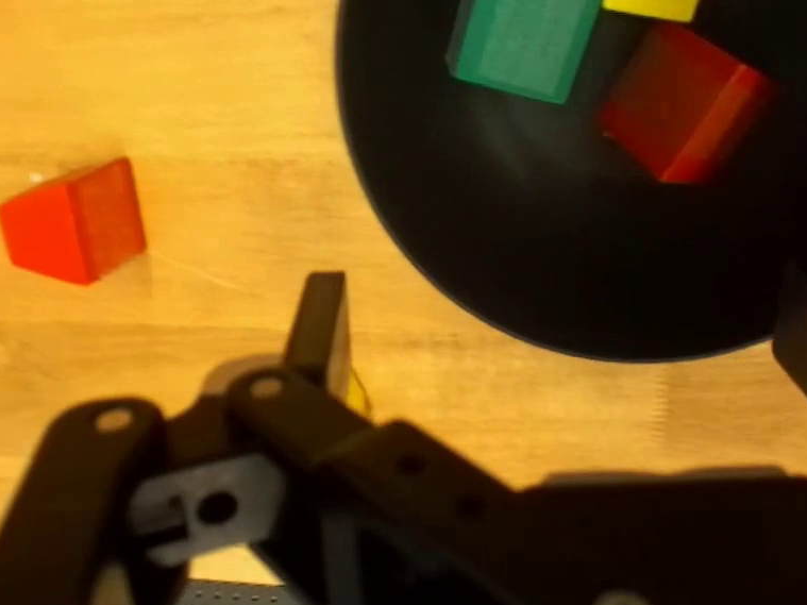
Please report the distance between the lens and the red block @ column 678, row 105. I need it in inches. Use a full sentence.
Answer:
Measured from the camera, the red block @ column 678, row 105 is 9.7 inches away.
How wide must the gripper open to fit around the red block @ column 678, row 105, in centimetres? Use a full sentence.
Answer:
The physical width of the red block @ column 678, row 105 comes out to 4.4 centimetres.
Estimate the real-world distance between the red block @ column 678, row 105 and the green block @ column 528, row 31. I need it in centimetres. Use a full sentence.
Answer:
A string stretched from the red block @ column 678, row 105 to the green block @ column 528, row 31 would measure 5.3 centimetres.
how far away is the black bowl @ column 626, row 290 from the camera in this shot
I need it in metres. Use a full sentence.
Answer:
The camera is separated from the black bowl @ column 626, row 290 by 0.253 metres.
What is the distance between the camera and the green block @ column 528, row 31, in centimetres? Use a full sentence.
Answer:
In this image, the depth of the green block @ column 528, row 31 is roughly 24.1 centimetres.
